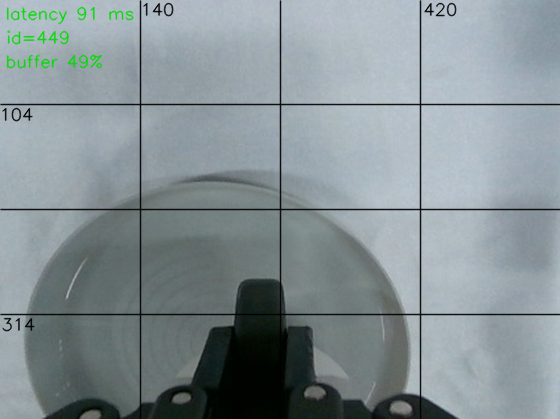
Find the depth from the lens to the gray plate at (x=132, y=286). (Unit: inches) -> Roughly 9.7 inches
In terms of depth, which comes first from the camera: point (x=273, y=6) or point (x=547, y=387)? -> Point (x=273, y=6)
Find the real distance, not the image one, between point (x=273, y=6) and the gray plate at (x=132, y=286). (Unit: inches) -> Roughly 5.7 inches
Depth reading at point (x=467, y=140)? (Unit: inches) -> Roughly 8.7 inches
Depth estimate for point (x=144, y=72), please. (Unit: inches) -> Roughly 8.6 inches
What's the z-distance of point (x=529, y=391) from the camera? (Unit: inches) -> Roughly 10.5 inches
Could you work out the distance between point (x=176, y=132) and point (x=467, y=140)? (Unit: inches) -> Roughly 5.1 inches
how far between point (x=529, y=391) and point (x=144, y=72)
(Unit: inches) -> Roughly 9.7 inches
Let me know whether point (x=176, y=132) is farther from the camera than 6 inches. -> Yes
